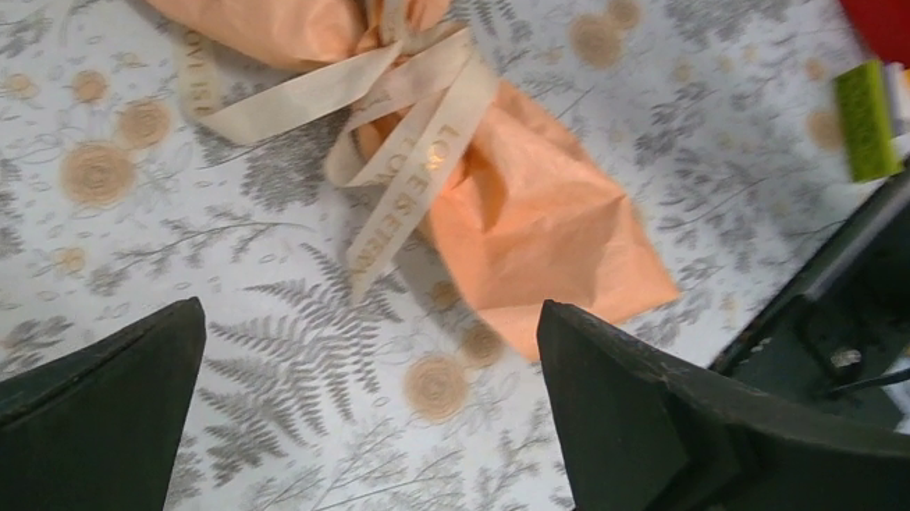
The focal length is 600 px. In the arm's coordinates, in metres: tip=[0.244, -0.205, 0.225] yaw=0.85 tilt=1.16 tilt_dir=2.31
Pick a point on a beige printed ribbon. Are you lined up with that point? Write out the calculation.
Beige printed ribbon: pixel (443, 82)
Going straight down, the gripper lands at: (282, 368)
Offset right in the image ≈ 0.073 m
Offset up in the image ≈ 0.150 m
Image right, in the arm's axes = (cos(yaw), sin(yaw)) = (cos(0.85), sin(0.85)) = (0.660, 0.751)
Image up, in the arm's axes = (-sin(yaw), cos(yaw)) = (-0.751, 0.660)
Move = offset right · image right + offset up · image up = 0.073 · (0.660, 0.751) + 0.150 · (-0.751, 0.660) = (-0.064, 0.154) m
Goal = tip + move = (0.244, -0.205) + (-0.064, 0.154) = (0.180, -0.051) m
Length of the move = √((-0.064)² + 0.154²) = 0.167 m
Lined up (within 0.02 m)? 0.167 ≥ 0.02, so no
